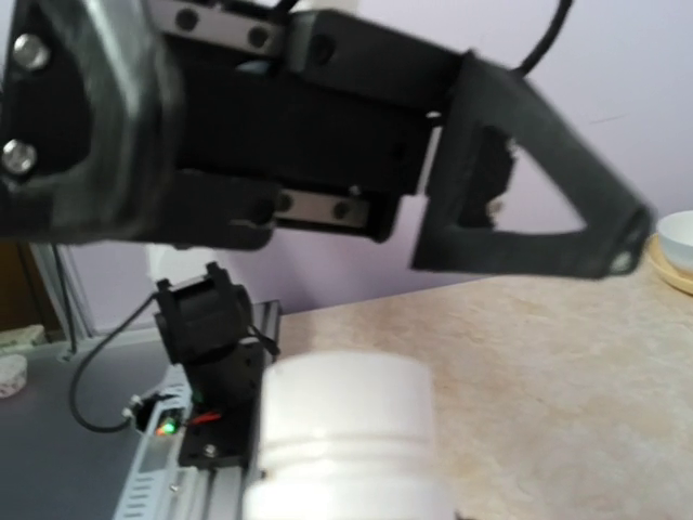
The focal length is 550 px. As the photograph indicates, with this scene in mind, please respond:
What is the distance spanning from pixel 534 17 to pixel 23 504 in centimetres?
78.3

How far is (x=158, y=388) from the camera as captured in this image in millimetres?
611

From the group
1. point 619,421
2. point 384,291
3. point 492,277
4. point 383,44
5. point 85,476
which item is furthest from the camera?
point 384,291

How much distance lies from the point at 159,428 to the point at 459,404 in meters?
0.30

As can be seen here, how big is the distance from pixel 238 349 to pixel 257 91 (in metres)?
0.43

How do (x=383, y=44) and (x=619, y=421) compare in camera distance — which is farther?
(x=619, y=421)

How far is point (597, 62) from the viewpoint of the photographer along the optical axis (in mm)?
664

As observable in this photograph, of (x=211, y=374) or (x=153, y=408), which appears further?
(x=153, y=408)

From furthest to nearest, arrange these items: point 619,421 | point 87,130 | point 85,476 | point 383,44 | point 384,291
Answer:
1. point 384,291
2. point 85,476
3. point 619,421
4. point 383,44
5. point 87,130

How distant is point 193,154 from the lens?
0.453 feet

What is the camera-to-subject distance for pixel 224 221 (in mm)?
140

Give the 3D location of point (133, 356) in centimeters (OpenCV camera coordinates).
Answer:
(-26.9, 12.5, 68.6)

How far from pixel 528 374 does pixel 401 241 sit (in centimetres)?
28.6

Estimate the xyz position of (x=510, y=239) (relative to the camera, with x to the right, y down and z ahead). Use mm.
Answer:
(43, -5, 136)

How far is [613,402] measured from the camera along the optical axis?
1.500ft

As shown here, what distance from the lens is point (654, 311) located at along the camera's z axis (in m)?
0.57

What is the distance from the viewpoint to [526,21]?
640 mm

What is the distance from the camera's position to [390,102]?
0.501 feet

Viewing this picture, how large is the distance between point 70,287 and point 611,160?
2.540 ft

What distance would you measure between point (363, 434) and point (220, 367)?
1.539 ft

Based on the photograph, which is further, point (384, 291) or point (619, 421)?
point (384, 291)

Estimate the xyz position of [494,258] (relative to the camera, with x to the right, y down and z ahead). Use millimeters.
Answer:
(40, -1, 141)

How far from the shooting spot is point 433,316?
2.154ft
